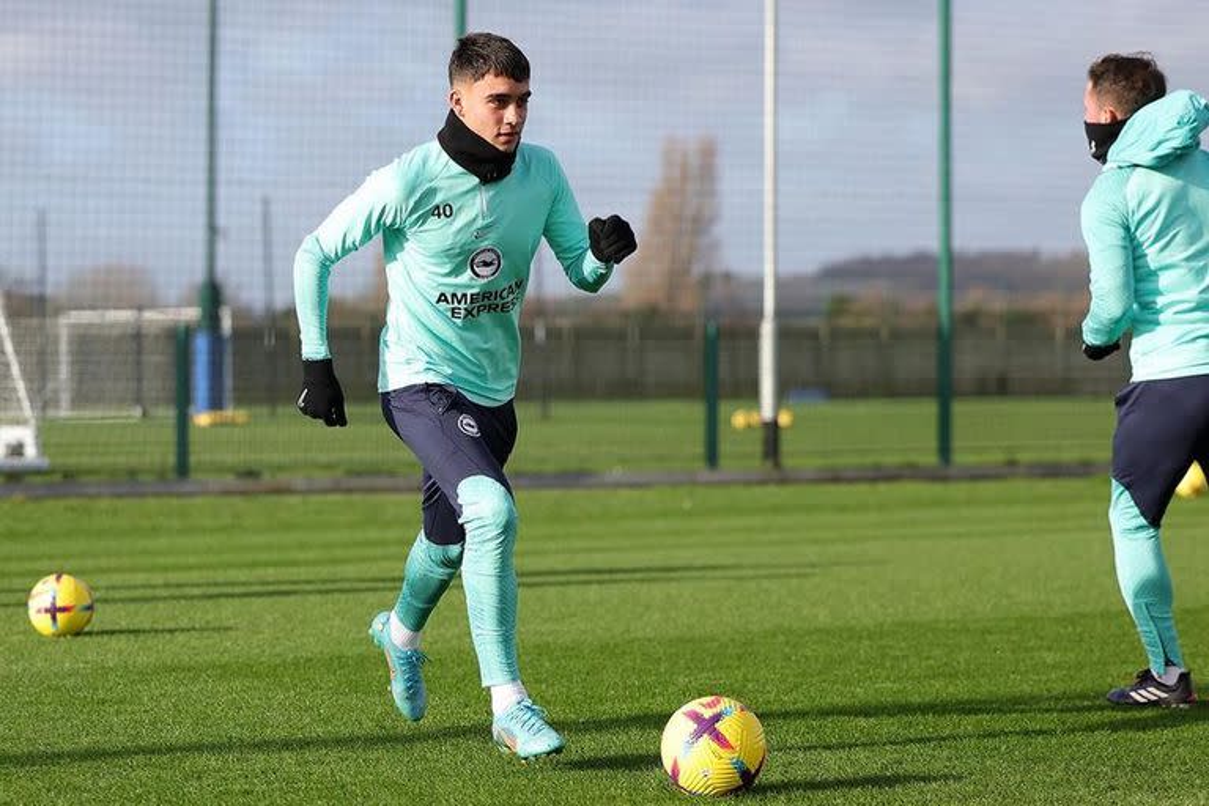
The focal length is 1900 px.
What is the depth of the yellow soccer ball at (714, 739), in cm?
546.9
